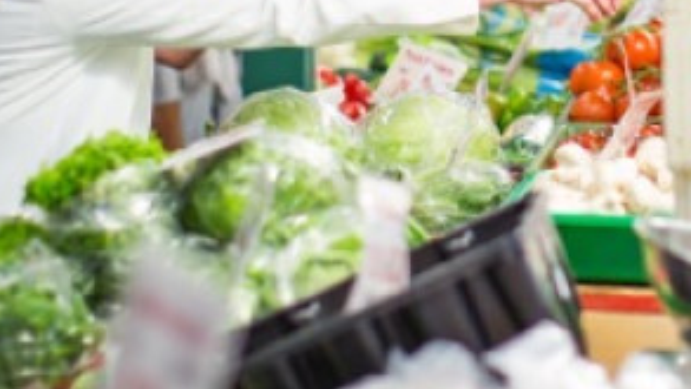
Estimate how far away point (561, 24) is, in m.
4.543
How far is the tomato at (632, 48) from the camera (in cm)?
456.2
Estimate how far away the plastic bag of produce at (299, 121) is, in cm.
347.5
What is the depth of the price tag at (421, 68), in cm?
393.6
